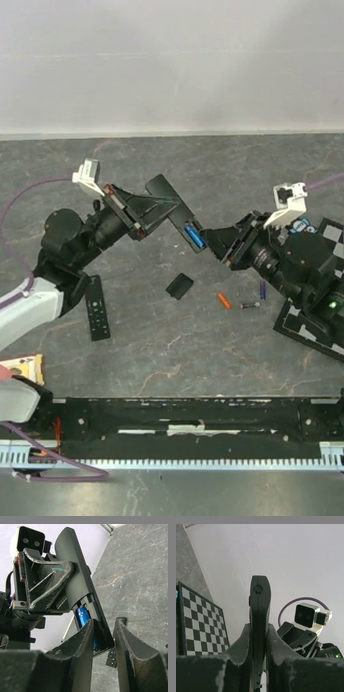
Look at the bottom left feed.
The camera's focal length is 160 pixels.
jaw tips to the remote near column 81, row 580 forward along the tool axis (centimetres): 4.1
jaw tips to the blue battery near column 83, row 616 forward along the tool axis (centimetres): 1.0
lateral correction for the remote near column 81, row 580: left
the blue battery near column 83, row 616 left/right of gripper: left
